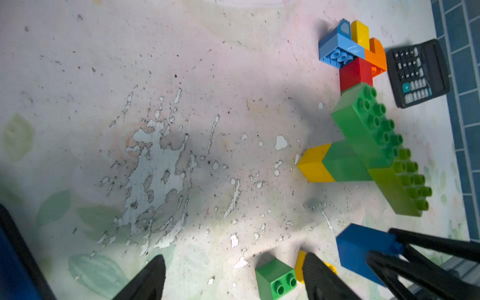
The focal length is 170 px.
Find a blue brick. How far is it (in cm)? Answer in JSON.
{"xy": [359, 240], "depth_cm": 16.0}
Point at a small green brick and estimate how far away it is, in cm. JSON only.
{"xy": [275, 275], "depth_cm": 17.0}
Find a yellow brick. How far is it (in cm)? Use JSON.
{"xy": [310, 166], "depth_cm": 20.7}
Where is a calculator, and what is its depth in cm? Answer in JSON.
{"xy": [415, 63], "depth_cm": 35.5}
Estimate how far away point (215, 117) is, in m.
0.18
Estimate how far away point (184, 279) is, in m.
0.15
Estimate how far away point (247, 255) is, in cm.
18.3
